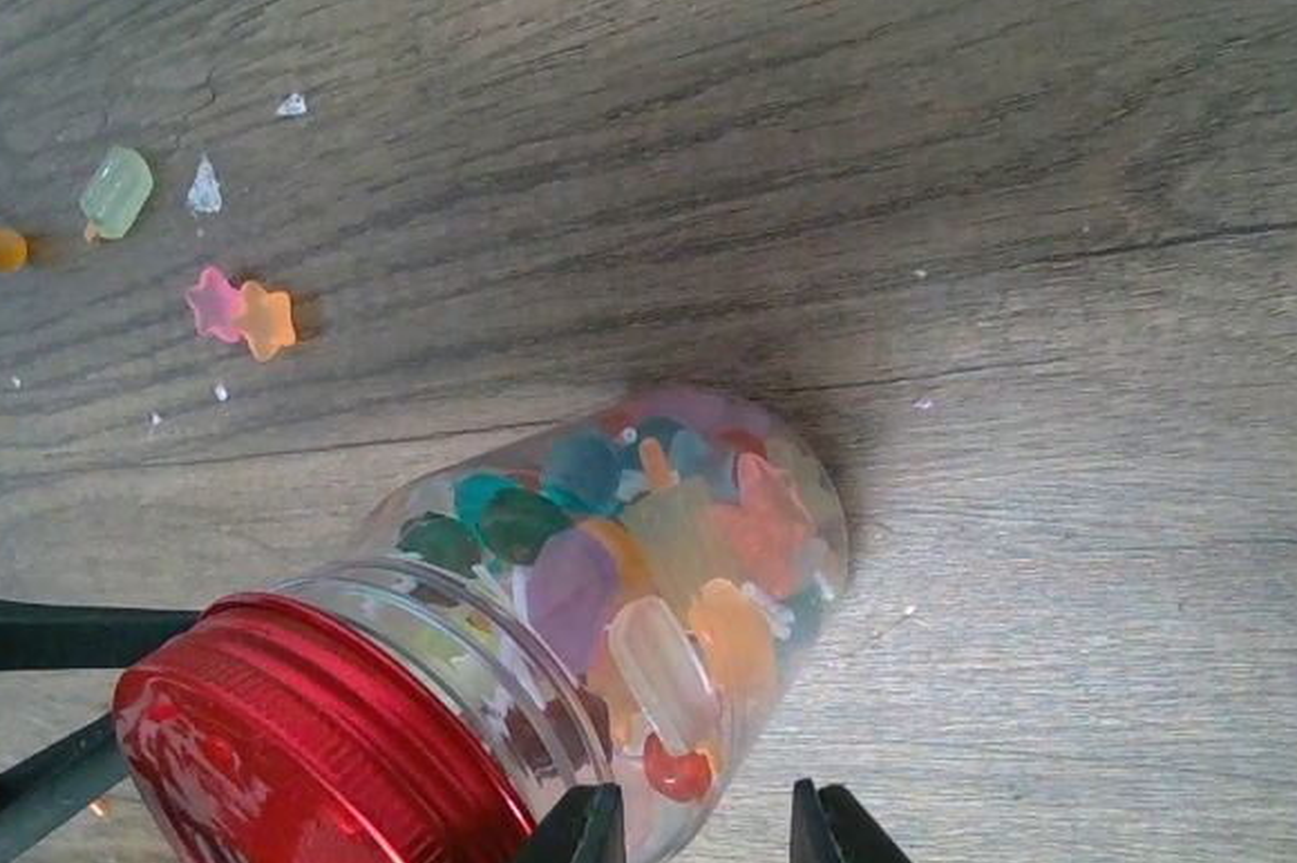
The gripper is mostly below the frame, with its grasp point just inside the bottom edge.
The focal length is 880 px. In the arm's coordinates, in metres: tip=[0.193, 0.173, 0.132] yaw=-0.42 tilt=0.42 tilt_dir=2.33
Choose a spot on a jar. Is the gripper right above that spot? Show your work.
Jar: pixel (593, 602)
Where the gripper would land: (906, 537)
Error right in the image ~ -0.027 m
Error up in the image ~ 0.015 m (measured in the arm's xy plane; from this camera angle, the point appears below the landing spot)
Image right, in the arm's axes = (cos(yaw), sin(yaw)) = (cos(-0.42), sin(-0.42)) = (0.913, -0.408)
Image up, in the arm's axes = (-sin(yaw), cos(yaw)) = (0.408, 0.913)
Move = error right * image right + error up * image up = -0.027 * (0.913, -0.408) + 0.015 * (0.408, 0.913) = (-0.019, 0.025) m
Goal = tip + move = (0.193, 0.173) + (-0.019, 0.025) = (0.174, 0.198) m
Length of the move = sqrt((-0.019)**2 + 0.025**2) = 0.031 m
Lined up (within 0.02 m)? 0.031 >= 0.02, so no
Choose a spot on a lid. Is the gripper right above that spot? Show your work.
Lid: pixel (296, 759)
Where the gripper would land: (906, 537)
Error right in the image ~ -0.037 m
Error up in the image ~ 0.012 m (measured in the arm's xy plane; from this camera angle, the point appears below the landing spot)
Image right, in the arm's axes = (cos(yaw), sin(yaw)) = (cos(-0.42), sin(-0.42)) = (0.913, -0.408)
Image up, in the arm's axes = (-sin(yaw), cos(yaw)) = (0.408, 0.913)
Move = error right * image right + error up * image up = -0.037 * (0.913, -0.408) + 0.012 * (0.408, 0.913) = (-0.029, 0.026) m
Goal = tip + move = (0.193, 0.173) + (-0.029, 0.026) = (0.164, 0.199) m
Length of the move = sqrt((-0.029)**2 + 0.026**2) = 0.039 m
Lined up (within 0.02 m)? 0.039 >= 0.02, so no
